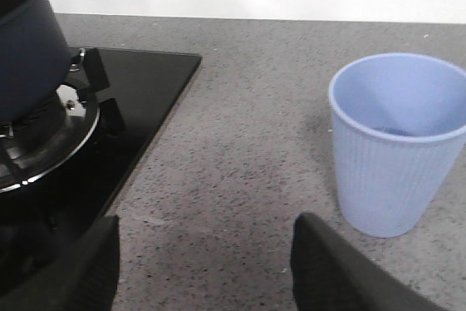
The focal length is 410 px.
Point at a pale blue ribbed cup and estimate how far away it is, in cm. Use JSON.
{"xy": [402, 106], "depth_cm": 26.7}
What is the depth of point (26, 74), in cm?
33.2
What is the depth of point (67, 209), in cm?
34.0
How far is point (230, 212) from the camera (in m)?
0.323
